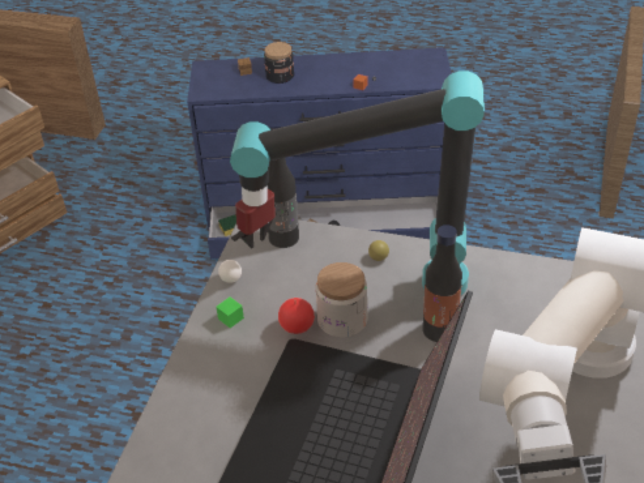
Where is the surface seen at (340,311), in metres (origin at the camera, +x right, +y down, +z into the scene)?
(0.031, 0.118, 1.582)

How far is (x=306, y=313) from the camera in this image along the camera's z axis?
63.39 inches

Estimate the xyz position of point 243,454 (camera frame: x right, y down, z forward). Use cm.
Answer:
(-12.1, 33.1, 144.7)

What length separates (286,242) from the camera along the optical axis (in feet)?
5.897

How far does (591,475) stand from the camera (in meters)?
1.104

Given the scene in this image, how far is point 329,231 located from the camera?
6.025 ft

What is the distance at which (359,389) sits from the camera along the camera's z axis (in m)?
1.532

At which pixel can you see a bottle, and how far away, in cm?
(442,285), 152.3 cm

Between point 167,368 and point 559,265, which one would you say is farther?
point 559,265

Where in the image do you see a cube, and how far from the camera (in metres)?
(230, 312), 1.642 metres

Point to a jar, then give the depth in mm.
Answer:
[341, 299], 1567 mm

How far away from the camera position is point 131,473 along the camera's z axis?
4.737 feet

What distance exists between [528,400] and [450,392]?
0.354 m

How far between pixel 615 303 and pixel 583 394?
0.913ft

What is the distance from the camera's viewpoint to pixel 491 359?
1236 mm

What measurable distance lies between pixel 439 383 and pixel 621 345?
15.25 inches

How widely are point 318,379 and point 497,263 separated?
43.2 cm

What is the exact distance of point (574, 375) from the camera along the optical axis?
1554mm

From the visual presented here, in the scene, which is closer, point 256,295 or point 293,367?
point 293,367
